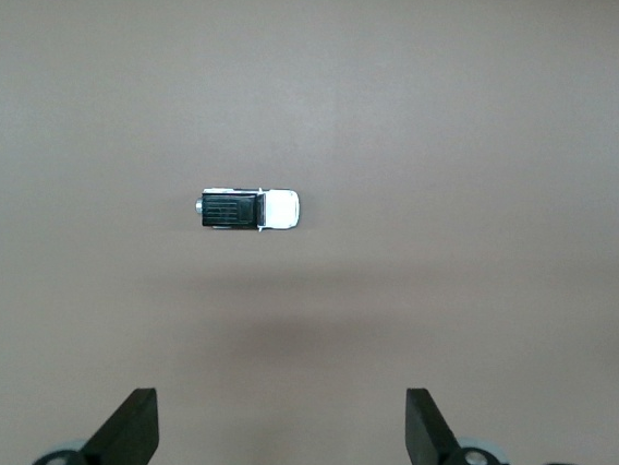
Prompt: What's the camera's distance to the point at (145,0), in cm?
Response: 54.6 centimetres

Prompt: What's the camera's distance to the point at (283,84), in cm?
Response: 56.1 centimetres

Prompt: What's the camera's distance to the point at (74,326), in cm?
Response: 60.2 centimetres

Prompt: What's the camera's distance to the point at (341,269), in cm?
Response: 59.2 centimetres

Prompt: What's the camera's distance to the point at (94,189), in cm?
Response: 57.7 centimetres

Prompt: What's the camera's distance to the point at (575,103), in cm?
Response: 56.5 centimetres

